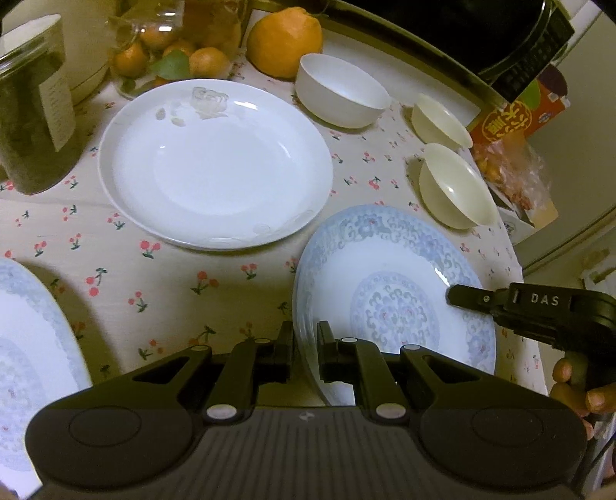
What is the distance between the point at [461, 227] and the point at [92, 250], measured point to point, in millimetres? No need to be exact. Just the number.
300
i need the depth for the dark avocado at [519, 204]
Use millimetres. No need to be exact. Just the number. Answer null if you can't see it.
null
Please compare the point at [168, 285] and the blue-patterned plate at [396, 277] and say which is nearer to the camera. Answer null if you can't see it.
point at [168, 285]
